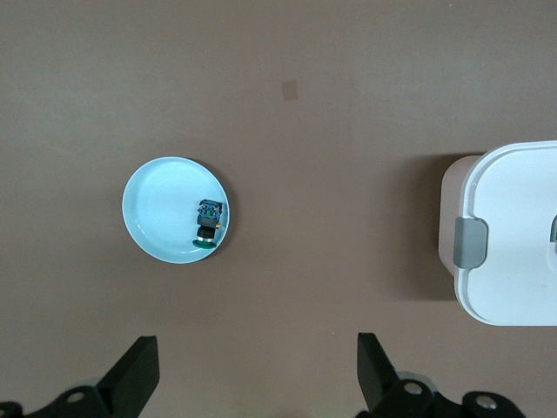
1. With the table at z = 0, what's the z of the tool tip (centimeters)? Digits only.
41.6
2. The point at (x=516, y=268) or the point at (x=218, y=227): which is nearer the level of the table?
point at (x=218, y=227)
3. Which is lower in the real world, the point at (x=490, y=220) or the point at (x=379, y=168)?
point at (x=379, y=168)
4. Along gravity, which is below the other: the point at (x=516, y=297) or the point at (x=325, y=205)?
point at (x=325, y=205)
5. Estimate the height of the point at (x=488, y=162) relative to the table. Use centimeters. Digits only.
15.2
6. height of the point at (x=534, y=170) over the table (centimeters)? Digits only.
15.5
